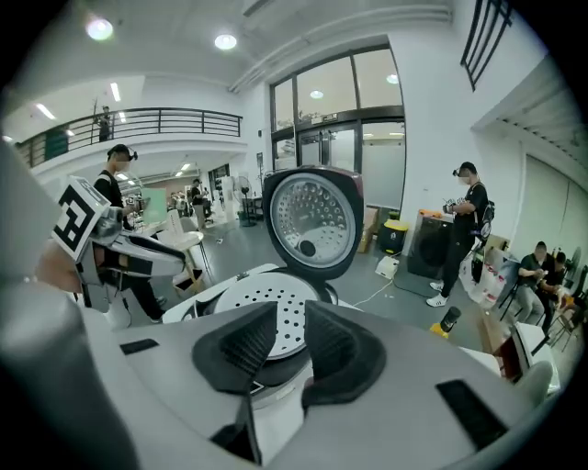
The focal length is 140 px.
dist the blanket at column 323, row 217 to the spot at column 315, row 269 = Not in this picture
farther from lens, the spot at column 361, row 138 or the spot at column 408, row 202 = The spot at column 361, row 138
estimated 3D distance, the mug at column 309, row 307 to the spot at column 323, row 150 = No mug visible
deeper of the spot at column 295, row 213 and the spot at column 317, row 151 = The spot at column 317, row 151
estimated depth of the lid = 0.32 m
